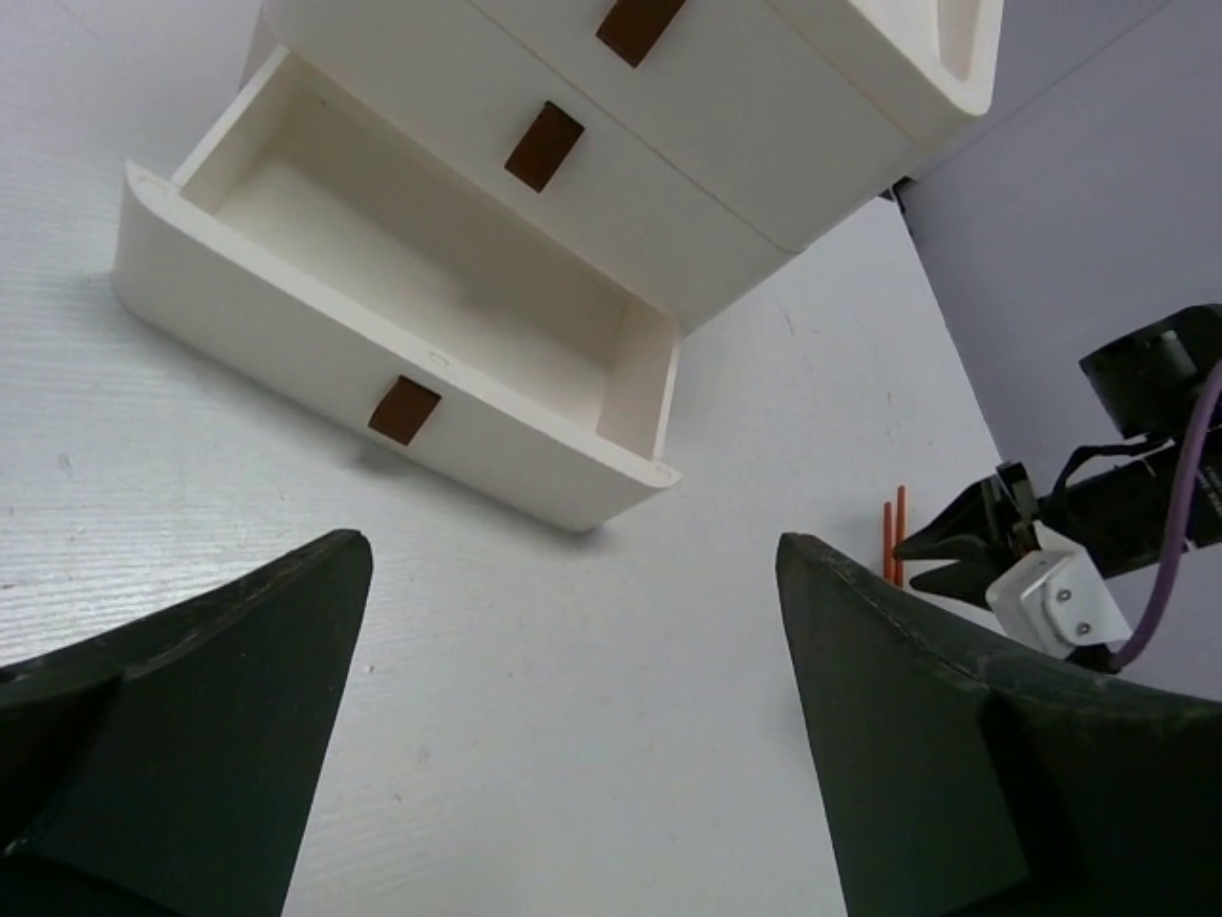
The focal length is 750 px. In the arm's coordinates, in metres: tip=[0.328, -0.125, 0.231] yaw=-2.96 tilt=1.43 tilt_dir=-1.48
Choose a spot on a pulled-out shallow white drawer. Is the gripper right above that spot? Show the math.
Pulled-out shallow white drawer: at (312, 249)
Going straight down, the gripper lands at: (284, 721)
Gap right in the picture ≈ -0.038 m (measured in the arm's xy plane; from this camera angle, the point appears right of the landing spot)
Gap up in the picture ≈ 0.229 m
Picture right, in the arm's axes = (cos(yaw), sin(yaw)) = (cos(-2.96), sin(-2.96)) = (-0.984, -0.181)
Picture up, in the arm's axes = (-sin(yaw), cos(yaw)) = (0.181, -0.984)
Move = gap right × picture right + gap up × picture up = -0.038 × (-0.984, -0.181) + 0.229 × (0.181, -0.984) = (0.079, -0.218) m
Goal = tip + move = (0.328, -0.125) + (0.079, -0.218) = (0.407, -0.343) m
Distance to move = √(0.079² + (-0.218)²) = 0.232 m
Lined up (within 0.02 m)? 0.232 ≥ 0.02, so no
